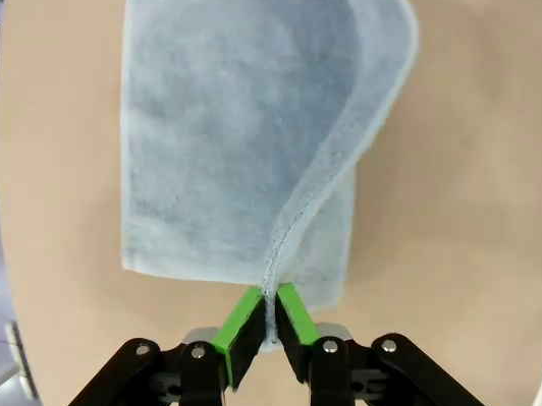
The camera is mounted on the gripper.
How far does the towel at pixel (221,117) lie from the point of view of this shot (inches)?
Maybe 11.1 inches.

Estimate the distance from the camera to point (270,329). In inches, please.
6.1 inches from the camera.

Not the pixel distance, the real one: how far is point (194,17) from the towel at pixel (221,117) (inches)?
Around 3.5 inches, point to point.

Distance between point (454,344) and point (270,329) please
In inches, please.
About 8.6 inches apart.

How distant is point (399,146) from point (68,377) (inches)?
17.0 inches or so.

hey which is further back, point (21,323) or point (194,17)
I think point (21,323).

What distance is point (454,344) from the camera at (inches)?
That's 11.1 inches.

